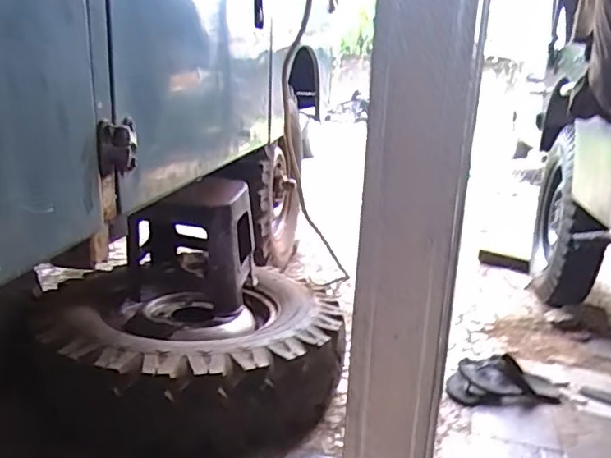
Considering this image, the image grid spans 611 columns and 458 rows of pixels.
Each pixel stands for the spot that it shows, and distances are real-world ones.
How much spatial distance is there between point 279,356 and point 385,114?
2.818 feet

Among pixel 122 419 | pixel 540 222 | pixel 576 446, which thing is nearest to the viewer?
pixel 122 419

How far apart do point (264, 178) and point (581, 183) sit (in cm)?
104.0

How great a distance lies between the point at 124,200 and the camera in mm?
763

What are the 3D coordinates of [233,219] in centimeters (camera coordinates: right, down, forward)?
(-17.1, -2.2, 134.8)

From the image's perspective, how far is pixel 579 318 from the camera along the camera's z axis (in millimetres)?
2091

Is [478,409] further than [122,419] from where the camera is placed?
Yes

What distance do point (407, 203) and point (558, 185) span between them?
6.628ft

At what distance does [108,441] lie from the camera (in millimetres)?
1107

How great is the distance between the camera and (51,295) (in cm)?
141.0

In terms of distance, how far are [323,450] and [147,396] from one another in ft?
1.334

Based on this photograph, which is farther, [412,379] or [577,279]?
[577,279]

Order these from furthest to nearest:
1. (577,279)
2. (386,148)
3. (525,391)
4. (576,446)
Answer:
(577,279), (525,391), (576,446), (386,148)

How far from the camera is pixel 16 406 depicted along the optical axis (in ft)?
3.631

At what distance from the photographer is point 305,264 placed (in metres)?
2.584

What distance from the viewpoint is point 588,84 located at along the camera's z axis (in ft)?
5.107

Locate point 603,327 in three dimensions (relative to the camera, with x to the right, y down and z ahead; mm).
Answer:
(1070, 356, 2033)

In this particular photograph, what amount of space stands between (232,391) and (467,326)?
1119 millimetres

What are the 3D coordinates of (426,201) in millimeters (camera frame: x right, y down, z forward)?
(96, -22, 447)

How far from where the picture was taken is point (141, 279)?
1.526 m

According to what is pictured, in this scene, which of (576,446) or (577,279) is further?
(577,279)

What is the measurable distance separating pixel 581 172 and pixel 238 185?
1.160m

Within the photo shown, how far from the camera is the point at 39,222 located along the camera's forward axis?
0.569 m
